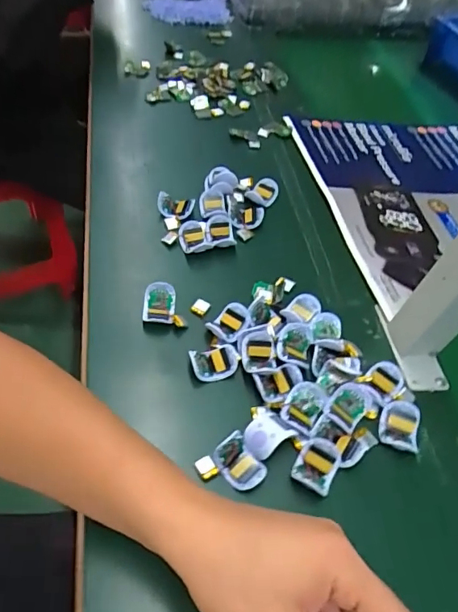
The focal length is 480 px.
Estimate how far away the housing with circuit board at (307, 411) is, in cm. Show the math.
Edges: (316, 383), (292, 427)
Real size ≈ 4.3 cm
Size in the image = √((316 − 292)² + (427 − 383)²) = 50 px
Distance = focal length × real size / size in the image = 480 × 4.3 / 50 = 41.3 cm
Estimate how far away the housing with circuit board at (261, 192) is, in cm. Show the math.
Edges: (248, 187), (274, 202)
Real size ≈ 3.6 cm
Size in the image = √((274 − 248)² + (202 − 187)²) = 30 px
Distance = focal length × real size / size in the image = 480 × 3.6 / 30 = 57.6 cm
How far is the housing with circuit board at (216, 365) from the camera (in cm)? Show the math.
Edges: (191, 367), (238, 358)
Real size ≈ 4.4 cm
Size in the image = √((238 − 191)² + (367 − 358)²) = 48 px
Distance = focal length × real size / size in the image = 480 × 4.4 / 48 = 44.0 cm
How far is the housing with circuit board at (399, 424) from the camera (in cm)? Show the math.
Edges: (399, 400), (399, 450)
Real size ≈ 4.4 cm
Size in the image = 450 − 400 = 50 px
Distance = focal length × real size / size in the image = 480 × 4.4 / 50 = 42.2 cm
